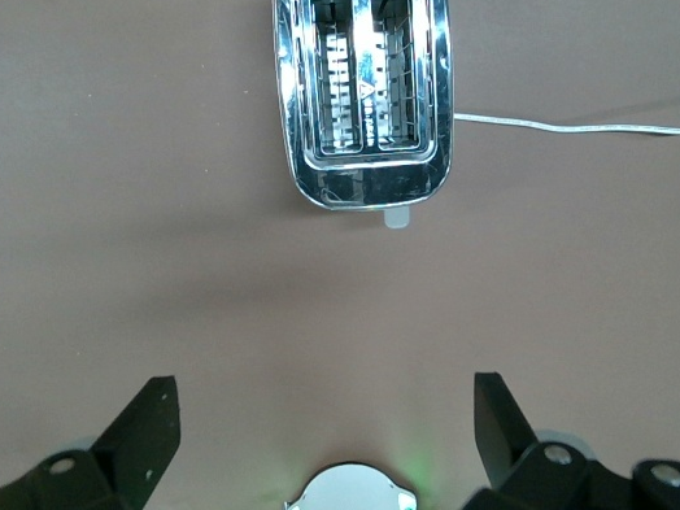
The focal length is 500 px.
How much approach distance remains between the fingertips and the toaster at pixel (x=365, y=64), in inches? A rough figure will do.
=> 12 inches
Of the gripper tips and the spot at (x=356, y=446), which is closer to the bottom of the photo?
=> the spot at (x=356, y=446)
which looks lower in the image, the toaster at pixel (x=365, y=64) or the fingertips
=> the fingertips
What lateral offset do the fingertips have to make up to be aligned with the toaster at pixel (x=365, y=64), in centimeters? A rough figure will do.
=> right 2 centimeters
